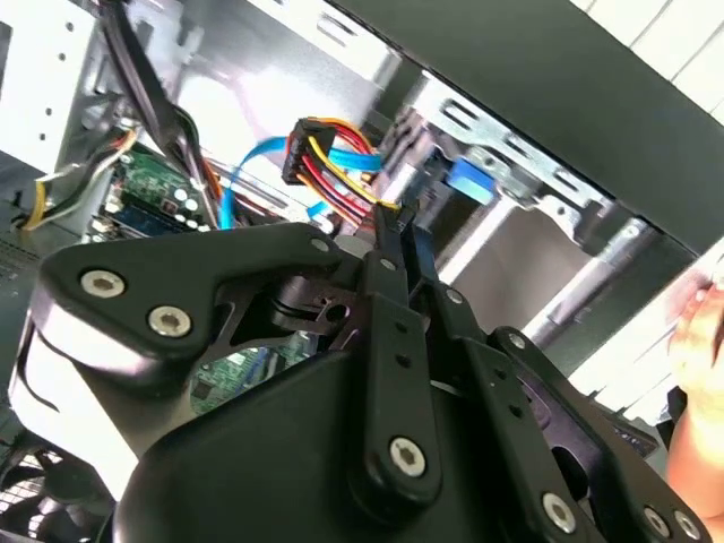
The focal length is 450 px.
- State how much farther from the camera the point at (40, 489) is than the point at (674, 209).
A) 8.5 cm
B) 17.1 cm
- B) 17.1 cm
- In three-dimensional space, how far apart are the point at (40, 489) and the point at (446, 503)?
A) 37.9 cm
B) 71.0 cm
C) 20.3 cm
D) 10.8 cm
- A) 37.9 cm
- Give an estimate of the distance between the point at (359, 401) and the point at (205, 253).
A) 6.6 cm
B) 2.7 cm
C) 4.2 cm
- C) 4.2 cm
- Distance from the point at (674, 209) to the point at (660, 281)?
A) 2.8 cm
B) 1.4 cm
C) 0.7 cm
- A) 2.8 cm
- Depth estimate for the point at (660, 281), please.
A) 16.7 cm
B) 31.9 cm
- A) 16.7 cm
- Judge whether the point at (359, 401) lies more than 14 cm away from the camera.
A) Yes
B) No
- B) No
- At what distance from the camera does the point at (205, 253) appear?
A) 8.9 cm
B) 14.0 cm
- A) 8.9 cm
